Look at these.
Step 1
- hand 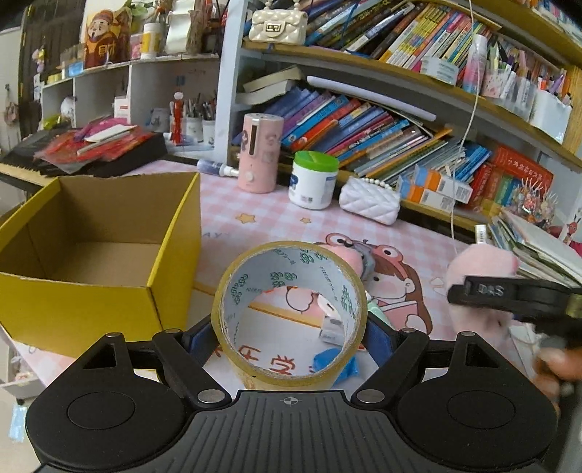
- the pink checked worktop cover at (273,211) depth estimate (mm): 511
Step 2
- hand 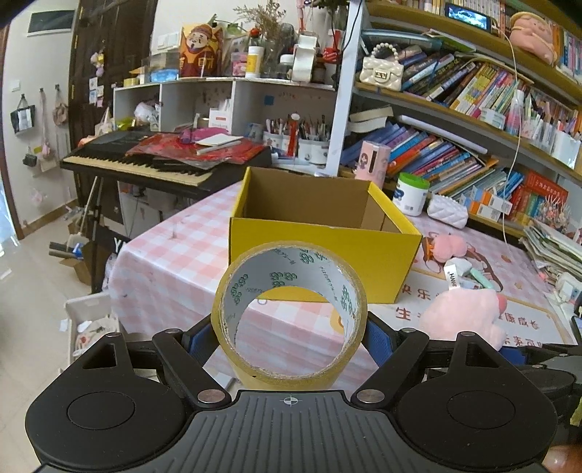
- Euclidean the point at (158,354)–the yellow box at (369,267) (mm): 295
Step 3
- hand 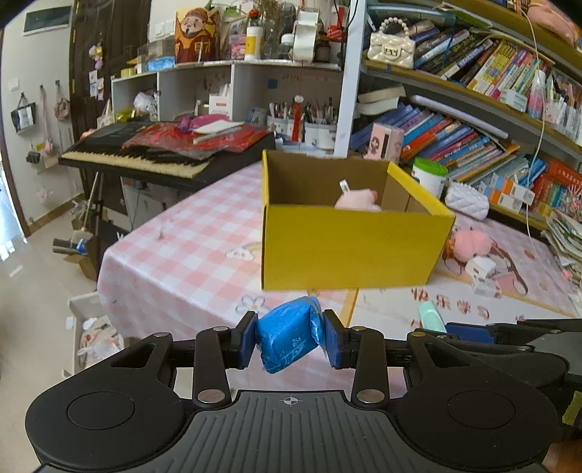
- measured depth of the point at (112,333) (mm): 954
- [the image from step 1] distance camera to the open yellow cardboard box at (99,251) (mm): 334
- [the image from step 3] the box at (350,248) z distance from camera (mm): 306
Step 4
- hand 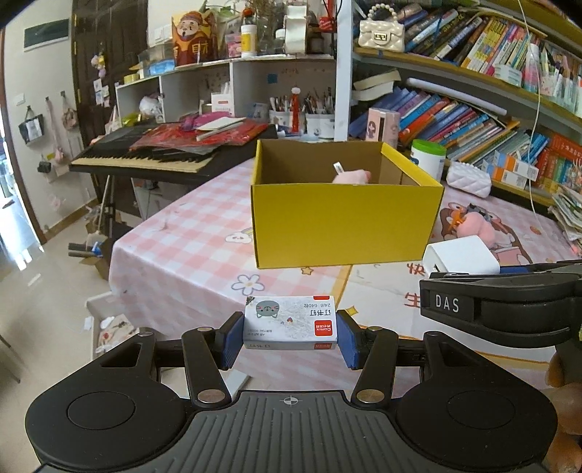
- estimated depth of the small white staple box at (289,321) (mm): 143
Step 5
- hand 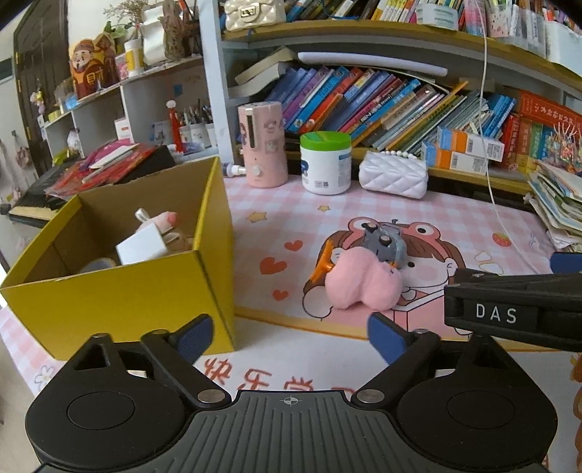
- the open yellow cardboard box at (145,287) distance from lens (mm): 173
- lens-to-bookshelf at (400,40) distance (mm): 413
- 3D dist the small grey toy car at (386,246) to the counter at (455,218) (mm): 204
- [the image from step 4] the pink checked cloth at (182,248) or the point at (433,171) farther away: point at (433,171)
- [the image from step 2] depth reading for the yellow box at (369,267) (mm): 337
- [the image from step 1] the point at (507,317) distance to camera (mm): 189
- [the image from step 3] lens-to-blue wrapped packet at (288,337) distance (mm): 125
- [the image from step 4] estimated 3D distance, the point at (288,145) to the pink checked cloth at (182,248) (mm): 251
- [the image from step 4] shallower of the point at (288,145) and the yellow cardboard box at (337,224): yellow cardboard box at (337,224)
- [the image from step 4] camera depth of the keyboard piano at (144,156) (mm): 744
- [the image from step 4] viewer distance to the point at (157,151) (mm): 679
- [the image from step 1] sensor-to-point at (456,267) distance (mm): 234
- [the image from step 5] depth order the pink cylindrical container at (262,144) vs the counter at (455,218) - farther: pink cylindrical container
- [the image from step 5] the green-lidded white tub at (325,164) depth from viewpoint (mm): 434
